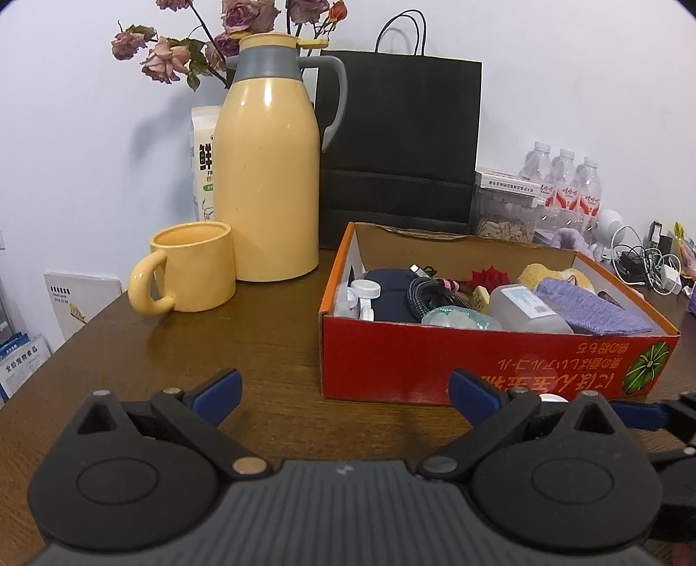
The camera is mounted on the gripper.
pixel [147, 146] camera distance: 0.573 meters
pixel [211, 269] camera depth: 0.315 meters
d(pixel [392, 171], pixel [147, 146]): 0.543 meters
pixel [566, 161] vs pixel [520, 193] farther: pixel [566, 161]
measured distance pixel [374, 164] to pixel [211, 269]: 0.292 meters
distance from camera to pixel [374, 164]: 0.467 meters
